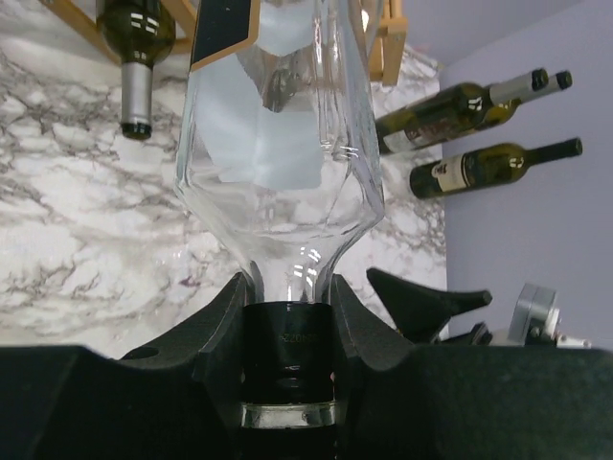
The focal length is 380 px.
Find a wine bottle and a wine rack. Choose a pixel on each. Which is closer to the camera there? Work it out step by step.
Wine bottle: at (496, 165), depth: about 64.4 cm
Wine rack: at (386, 57), depth: about 44.7 cm
Comparison: 44.7 < 64.4
Closer: wine rack
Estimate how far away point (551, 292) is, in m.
0.28
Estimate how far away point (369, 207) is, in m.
0.14
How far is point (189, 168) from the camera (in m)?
0.13
